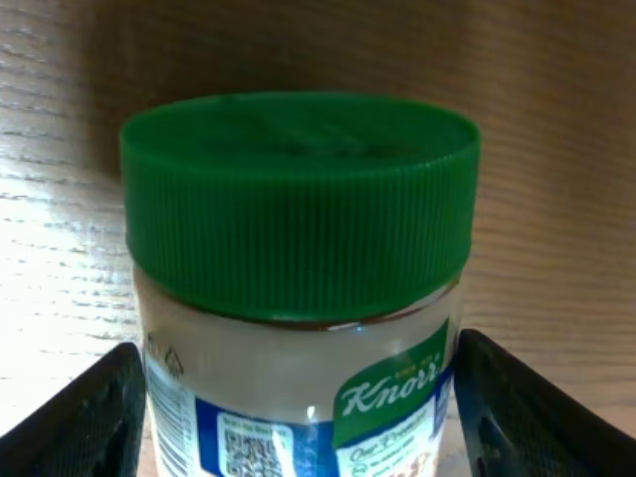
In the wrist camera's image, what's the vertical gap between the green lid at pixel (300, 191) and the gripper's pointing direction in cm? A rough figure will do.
That's 5cm up, gripper frame.
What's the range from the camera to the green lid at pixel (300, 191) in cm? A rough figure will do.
About 6cm from the camera.
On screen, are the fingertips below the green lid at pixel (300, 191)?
Yes.
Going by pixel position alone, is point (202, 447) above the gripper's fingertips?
No.
